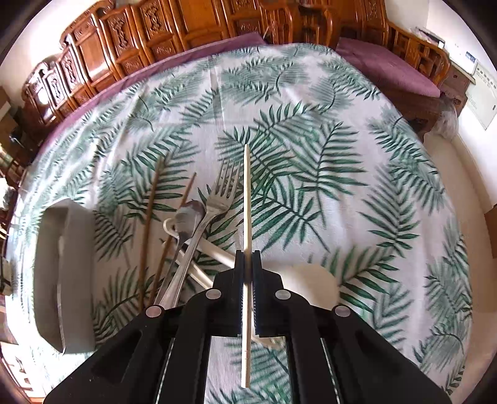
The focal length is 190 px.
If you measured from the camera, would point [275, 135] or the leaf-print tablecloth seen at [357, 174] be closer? The leaf-print tablecloth seen at [357, 174].
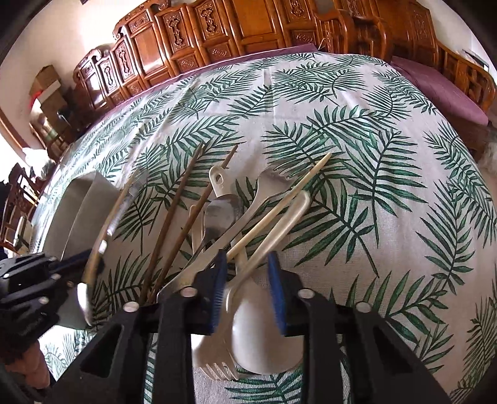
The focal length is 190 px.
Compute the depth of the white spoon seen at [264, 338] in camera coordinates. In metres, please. 0.091 m.
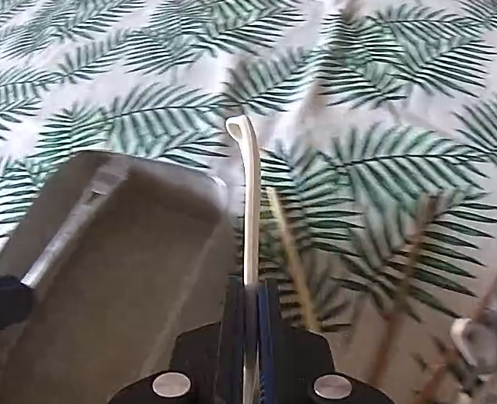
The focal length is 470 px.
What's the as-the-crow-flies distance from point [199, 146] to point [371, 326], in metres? 0.187 m.
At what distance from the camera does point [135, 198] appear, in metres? 0.315 m.
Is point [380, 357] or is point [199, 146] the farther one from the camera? Point [199, 146].
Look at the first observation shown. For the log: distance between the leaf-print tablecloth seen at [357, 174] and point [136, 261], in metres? 0.259 m.
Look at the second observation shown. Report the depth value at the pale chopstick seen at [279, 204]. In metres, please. 0.144 m.
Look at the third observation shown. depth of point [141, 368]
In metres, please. 0.244 m.
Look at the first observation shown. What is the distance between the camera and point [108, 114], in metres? 0.339 m.
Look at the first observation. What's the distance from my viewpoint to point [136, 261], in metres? 0.178 m.
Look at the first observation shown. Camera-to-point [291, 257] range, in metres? 0.160 m.
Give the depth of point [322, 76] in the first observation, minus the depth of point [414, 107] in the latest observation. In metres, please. -0.092 m.
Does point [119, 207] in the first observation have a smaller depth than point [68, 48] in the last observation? Yep.
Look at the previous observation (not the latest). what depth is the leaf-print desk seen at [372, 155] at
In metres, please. 0.154 m.
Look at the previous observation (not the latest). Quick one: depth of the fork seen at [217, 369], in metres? 0.098 m.
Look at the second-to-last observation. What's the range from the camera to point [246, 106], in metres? 0.248 m.
